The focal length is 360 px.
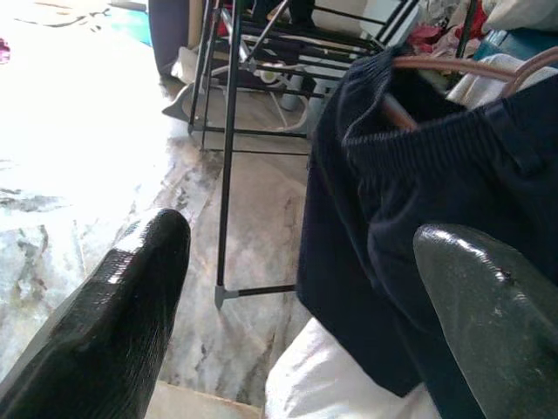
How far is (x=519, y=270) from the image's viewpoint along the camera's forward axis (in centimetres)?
6.7

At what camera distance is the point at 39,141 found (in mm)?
1108

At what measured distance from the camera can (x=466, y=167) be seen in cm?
19.4

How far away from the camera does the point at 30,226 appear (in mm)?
884

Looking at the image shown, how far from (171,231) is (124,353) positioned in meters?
0.031

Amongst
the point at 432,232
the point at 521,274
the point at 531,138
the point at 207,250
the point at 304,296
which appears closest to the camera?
the point at 521,274

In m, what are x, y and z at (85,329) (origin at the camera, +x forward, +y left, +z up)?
(0.055, 0.031, -0.019)

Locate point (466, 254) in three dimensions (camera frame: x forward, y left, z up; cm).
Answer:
(7.8, -4.1, -1.0)

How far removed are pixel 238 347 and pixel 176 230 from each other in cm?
77.3

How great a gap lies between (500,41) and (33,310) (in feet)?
4.604

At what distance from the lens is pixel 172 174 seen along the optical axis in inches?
44.89

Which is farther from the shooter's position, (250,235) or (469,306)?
(250,235)

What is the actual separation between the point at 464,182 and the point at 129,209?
96.2 centimetres

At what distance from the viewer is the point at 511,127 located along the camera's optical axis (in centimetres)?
17.6

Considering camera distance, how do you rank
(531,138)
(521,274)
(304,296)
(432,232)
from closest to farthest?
(521,274) < (432,232) < (531,138) < (304,296)

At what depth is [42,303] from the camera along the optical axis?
755mm

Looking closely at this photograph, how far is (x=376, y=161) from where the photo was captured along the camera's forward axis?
0.236 meters

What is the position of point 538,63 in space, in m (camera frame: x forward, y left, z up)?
(0.199, -0.145, 0.083)

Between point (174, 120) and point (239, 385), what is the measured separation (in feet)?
3.267

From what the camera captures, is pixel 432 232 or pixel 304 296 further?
pixel 304 296

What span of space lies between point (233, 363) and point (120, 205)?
54.5 centimetres

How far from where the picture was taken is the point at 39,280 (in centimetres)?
79.0
